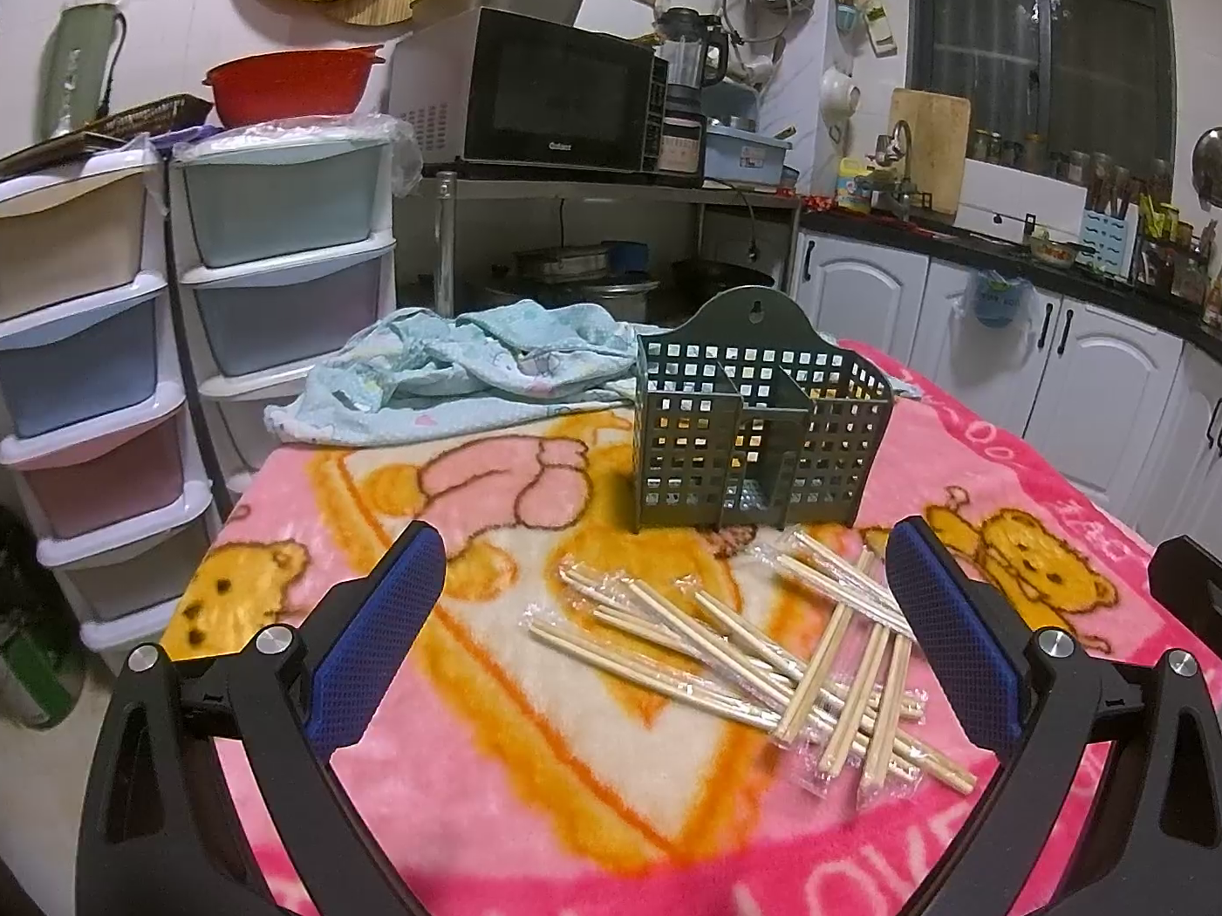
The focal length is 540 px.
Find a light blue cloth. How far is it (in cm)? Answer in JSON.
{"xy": [418, 377], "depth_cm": 48.0}
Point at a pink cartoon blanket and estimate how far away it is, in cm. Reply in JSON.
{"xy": [553, 806], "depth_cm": 17.5}
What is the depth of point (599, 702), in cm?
23.4
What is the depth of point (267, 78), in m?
0.491
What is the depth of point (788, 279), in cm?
164.8
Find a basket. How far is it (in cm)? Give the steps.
Position in the image: (761, 424)
Edges: (763, 287), (763, 524)
Span in the image = 524 - 287 = 237 px
Real span ~ 17.6 cm
Depth = focal length * real span / span in the image = 540 * 17.6 / 237 = 40.1 cm
